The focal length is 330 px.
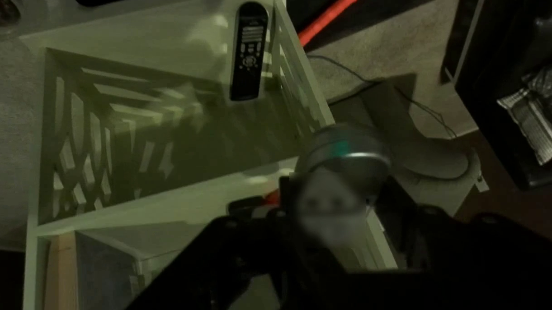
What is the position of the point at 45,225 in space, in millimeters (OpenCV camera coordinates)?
(-288, 89, 416)

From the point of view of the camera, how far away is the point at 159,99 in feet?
2.262

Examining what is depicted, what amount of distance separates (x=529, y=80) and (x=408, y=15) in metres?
0.532

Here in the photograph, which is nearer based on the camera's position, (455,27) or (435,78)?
(455,27)

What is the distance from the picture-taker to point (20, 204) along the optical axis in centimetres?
196.3

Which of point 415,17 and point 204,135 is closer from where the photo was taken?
point 204,135

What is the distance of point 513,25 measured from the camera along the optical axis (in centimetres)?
112.4

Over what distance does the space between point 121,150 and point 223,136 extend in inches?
8.51

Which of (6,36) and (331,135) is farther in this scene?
(6,36)

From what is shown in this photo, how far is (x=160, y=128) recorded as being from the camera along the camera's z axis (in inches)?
28.72

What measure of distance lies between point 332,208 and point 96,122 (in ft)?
1.989

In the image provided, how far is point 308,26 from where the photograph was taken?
28.95 inches

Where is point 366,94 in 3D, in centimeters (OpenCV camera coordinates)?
(47.6, -32.0, 173.7)

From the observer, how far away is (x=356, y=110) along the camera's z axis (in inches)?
67.56

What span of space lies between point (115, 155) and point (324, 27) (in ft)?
1.784

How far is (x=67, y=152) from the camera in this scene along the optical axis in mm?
518

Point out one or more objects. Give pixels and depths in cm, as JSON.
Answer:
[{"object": "black remote", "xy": [248, 51], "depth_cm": 61.6}]

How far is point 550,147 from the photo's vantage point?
1.319m
